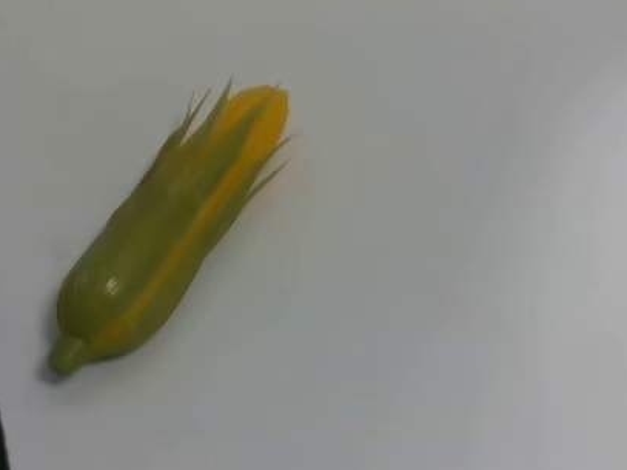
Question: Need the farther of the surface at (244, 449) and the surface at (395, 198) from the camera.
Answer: the surface at (395, 198)

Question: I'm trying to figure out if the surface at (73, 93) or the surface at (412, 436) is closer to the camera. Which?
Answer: the surface at (412, 436)

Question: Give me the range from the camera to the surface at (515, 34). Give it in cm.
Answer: 62.6 centimetres

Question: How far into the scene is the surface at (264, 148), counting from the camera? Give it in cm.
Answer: 49.9 centimetres

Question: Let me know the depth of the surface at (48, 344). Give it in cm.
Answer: 45.5 centimetres

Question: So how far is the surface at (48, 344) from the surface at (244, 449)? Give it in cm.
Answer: 10.9 centimetres

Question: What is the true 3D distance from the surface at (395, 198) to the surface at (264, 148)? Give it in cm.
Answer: 8.1 centimetres

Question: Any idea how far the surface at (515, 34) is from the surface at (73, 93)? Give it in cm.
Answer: 28.8 centimetres

